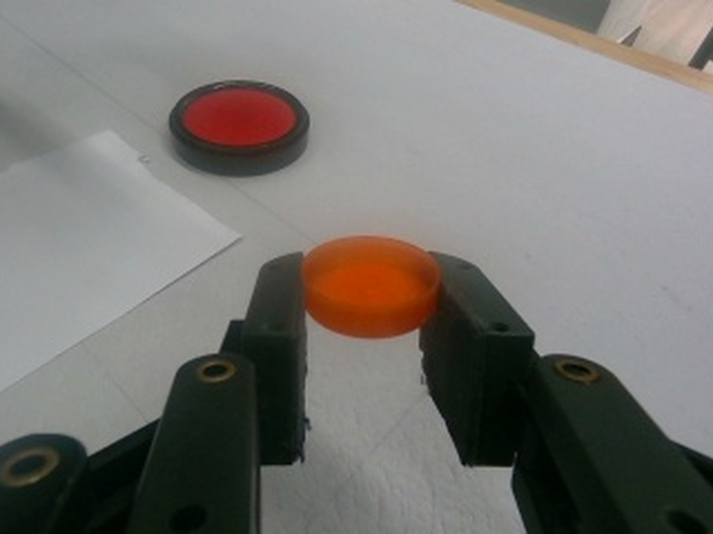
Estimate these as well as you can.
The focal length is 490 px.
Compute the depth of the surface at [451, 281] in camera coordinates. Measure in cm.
Around 8.3 cm
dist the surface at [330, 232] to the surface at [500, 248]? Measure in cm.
Around 7.2 cm
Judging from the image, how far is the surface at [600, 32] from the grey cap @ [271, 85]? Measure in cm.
Not visible
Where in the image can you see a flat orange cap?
[370, 285]
